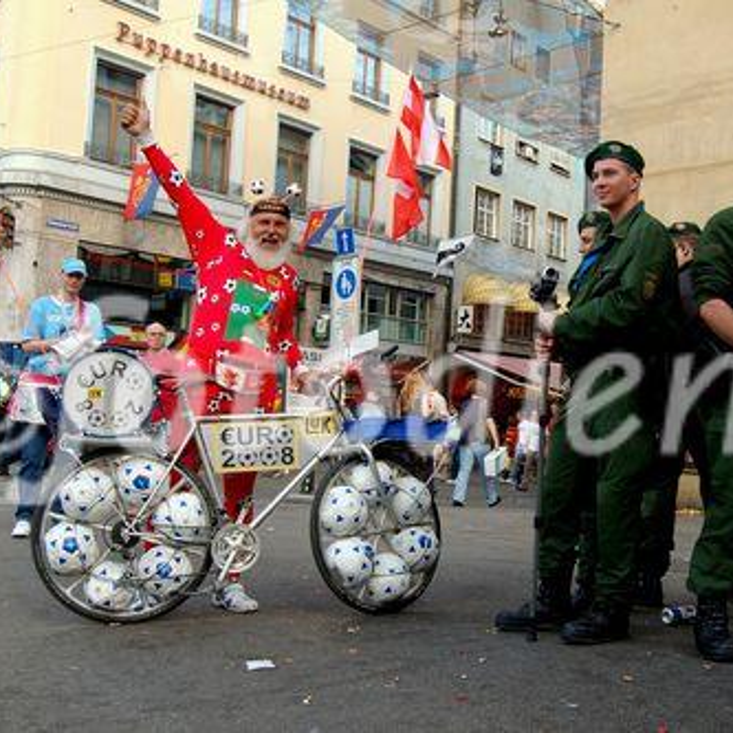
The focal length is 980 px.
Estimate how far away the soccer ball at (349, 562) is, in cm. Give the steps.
Edge pixels: (349, 537), (349, 587)
Physical size ≈ 22.8 cm
Size in pixels = 587 - 537 = 50 px
Distance = focal length · physical size / size in pixels = 980 · 22.8 / 50 = 446.9 cm
